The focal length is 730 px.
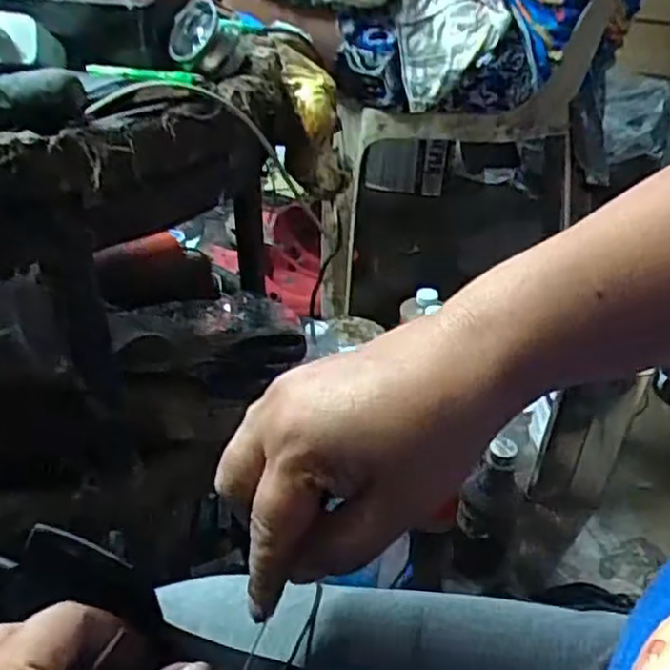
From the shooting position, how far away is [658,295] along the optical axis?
10.37 inches

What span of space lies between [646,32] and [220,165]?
4.744ft

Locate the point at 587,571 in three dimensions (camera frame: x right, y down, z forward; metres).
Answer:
(0.302, 0.283, 0.841)

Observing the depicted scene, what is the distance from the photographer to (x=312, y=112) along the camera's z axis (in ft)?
1.831

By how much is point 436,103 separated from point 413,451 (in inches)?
29.09

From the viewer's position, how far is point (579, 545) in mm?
883

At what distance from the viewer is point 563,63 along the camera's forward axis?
916 mm

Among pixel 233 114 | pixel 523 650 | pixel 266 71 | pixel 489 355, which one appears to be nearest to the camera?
pixel 489 355

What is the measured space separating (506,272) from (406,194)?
54.02 inches

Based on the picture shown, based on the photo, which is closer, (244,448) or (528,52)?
(244,448)

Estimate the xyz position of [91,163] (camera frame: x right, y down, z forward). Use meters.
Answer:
(-0.138, -0.097, 0.431)

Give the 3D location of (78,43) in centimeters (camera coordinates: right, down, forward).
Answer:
(-18.2, -20.8, 54.8)

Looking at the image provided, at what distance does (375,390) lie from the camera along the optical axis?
0.257 metres

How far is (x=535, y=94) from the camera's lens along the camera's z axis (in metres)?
0.933

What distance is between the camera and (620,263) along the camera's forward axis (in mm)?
265

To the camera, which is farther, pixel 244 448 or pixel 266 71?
pixel 266 71

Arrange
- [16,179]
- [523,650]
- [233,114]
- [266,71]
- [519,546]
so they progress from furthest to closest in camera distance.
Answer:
[519,546]
[266,71]
[233,114]
[16,179]
[523,650]

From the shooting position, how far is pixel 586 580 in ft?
2.734

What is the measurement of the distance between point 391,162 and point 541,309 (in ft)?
4.474

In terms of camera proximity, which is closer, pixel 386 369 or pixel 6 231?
pixel 386 369

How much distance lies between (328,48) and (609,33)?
35.5 cm

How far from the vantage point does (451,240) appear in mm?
1533

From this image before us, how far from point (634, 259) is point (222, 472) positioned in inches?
6.88
